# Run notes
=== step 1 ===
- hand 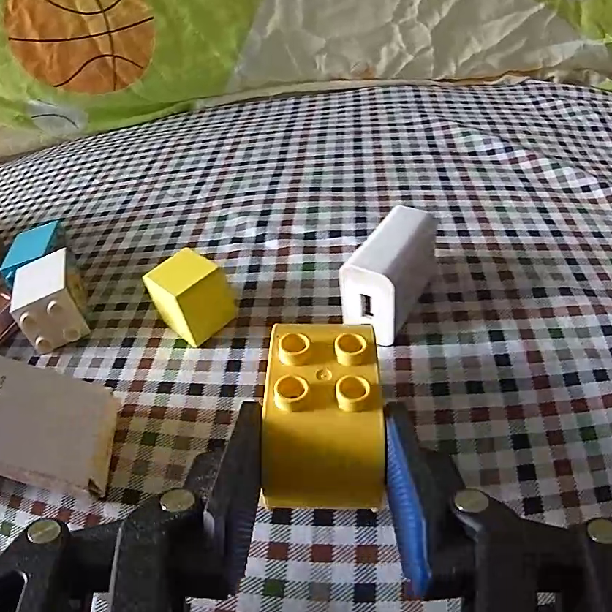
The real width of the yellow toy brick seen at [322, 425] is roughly 1.2 inches.
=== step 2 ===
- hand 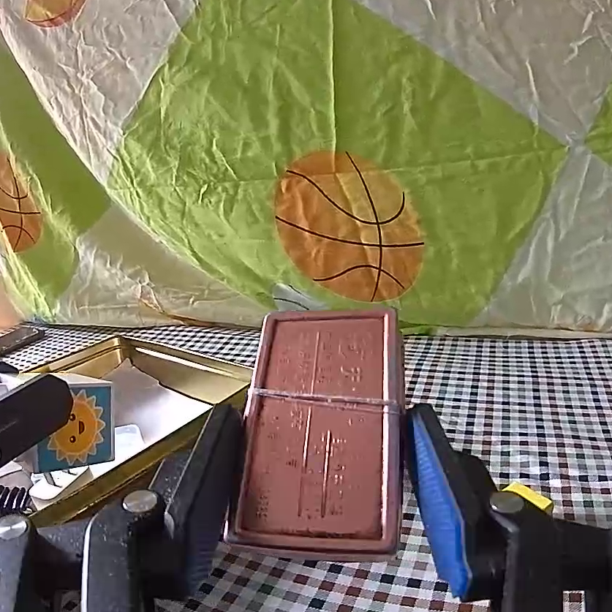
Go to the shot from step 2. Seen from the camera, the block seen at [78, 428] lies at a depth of 5.3 inches.
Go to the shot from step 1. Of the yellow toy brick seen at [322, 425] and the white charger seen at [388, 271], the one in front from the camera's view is the yellow toy brick.
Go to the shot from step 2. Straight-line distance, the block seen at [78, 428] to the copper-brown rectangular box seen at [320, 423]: 3.4 inches.
